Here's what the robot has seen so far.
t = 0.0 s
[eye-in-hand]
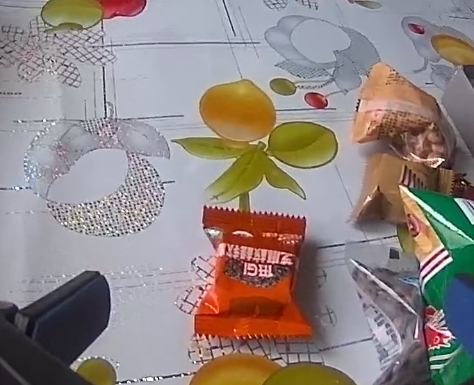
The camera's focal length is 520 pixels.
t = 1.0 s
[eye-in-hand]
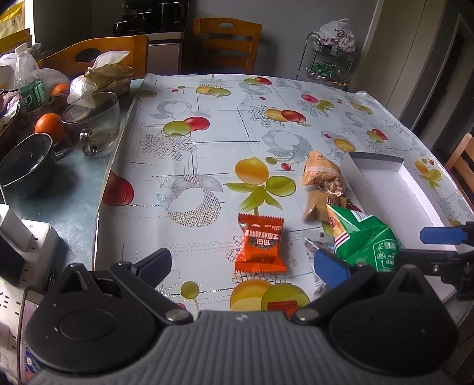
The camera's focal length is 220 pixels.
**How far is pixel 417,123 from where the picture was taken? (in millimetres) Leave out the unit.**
2004

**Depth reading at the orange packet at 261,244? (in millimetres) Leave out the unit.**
236

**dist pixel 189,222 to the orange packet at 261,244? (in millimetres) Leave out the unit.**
91

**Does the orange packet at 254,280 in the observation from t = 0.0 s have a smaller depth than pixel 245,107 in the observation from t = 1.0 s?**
yep

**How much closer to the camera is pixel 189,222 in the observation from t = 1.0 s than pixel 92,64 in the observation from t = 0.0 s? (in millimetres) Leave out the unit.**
93

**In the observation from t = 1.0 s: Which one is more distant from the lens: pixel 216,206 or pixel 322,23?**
pixel 322,23

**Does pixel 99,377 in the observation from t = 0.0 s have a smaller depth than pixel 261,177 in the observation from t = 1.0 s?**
yep

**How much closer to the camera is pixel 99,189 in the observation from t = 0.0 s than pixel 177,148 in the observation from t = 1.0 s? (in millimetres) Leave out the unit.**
59

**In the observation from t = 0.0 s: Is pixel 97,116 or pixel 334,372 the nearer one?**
pixel 334,372

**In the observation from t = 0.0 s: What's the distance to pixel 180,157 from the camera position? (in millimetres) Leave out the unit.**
315

